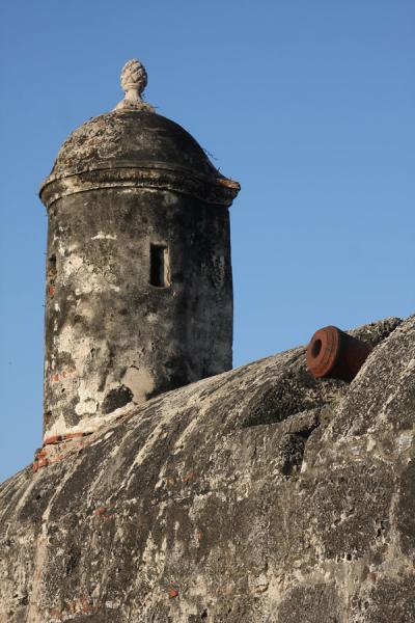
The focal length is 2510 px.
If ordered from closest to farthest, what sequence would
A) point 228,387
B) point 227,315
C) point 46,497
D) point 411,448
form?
point 411,448 → point 228,387 → point 46,497 → point 227,315

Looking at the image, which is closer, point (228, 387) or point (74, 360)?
point (228, 387)

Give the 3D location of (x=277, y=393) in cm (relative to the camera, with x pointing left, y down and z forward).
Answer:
(-33, 38, 1164)

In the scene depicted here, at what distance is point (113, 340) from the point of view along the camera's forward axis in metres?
17.3

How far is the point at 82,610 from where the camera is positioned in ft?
43.3

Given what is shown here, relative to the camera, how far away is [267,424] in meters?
11.2

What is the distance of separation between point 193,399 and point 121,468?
1.82 feet

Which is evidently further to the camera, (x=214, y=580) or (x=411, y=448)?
(x=214, y=580)

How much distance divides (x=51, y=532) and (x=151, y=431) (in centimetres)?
120

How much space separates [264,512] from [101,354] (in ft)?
23.2

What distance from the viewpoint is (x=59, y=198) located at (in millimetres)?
18375

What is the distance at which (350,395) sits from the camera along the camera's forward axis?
9687 mm

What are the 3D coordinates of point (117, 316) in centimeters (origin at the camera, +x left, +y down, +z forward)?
(62, 3, 1737)

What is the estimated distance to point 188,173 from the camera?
1778cm

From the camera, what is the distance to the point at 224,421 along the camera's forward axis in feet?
39.1

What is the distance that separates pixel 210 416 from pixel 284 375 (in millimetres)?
736

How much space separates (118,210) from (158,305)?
2.61ft

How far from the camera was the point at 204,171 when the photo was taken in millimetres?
18141

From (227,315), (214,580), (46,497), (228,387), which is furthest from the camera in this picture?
(227,315)

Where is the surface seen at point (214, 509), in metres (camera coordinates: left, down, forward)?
(-0.03, 0.88, 11.14)

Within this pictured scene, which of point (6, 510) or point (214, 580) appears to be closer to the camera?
point (214, 580)

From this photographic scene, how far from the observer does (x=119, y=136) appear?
17906mm

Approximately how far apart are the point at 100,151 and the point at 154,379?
5.96 feet
